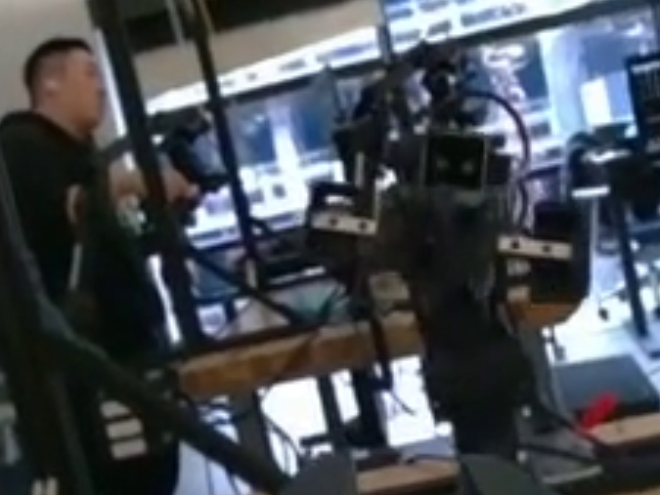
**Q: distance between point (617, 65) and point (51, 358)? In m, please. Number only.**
4.035

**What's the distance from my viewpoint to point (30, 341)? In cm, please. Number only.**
79.3

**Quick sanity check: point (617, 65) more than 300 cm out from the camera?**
yes

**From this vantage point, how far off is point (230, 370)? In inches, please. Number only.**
73.7

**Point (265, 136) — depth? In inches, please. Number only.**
180.9

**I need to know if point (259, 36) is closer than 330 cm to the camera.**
no

